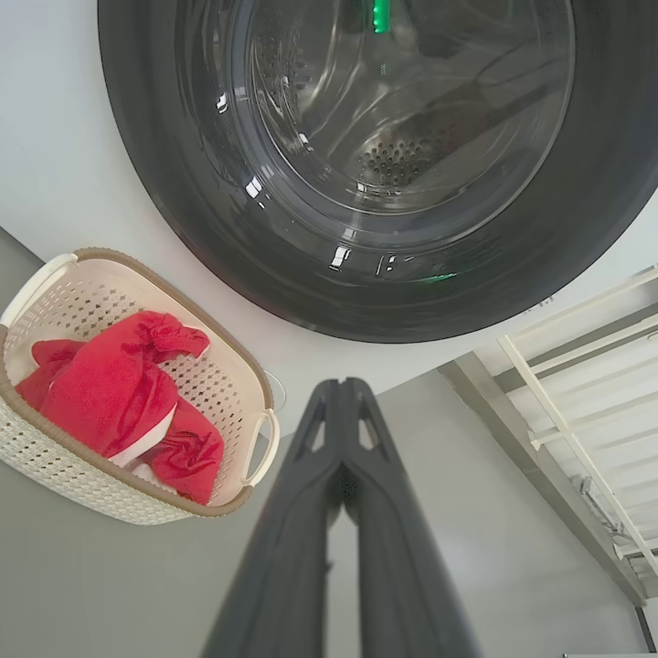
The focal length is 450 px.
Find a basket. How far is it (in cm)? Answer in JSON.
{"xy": [90, 286], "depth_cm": 52.1}
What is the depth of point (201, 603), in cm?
55.4
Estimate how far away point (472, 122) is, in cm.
43.1
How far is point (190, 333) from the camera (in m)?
0.558
